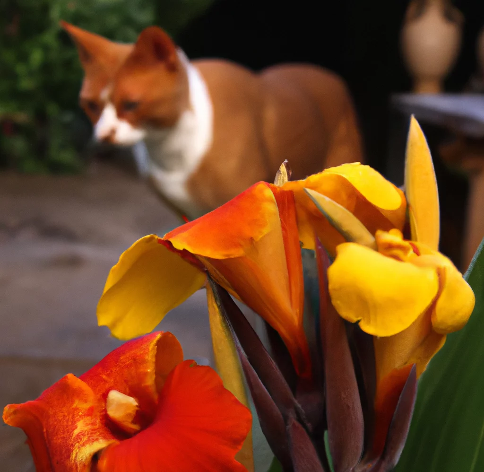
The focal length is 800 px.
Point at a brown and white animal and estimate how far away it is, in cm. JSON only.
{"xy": [212, 116], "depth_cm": 103.3}
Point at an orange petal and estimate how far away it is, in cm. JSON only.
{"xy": [256, 259], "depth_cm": 27.6}
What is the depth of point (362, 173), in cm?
27.9
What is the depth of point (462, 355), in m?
0.312
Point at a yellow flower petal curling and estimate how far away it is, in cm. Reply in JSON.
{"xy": [145, 288], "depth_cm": 29.2}
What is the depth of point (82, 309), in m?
1.155
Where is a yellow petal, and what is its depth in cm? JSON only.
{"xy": [421, 188], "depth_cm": 29.2}
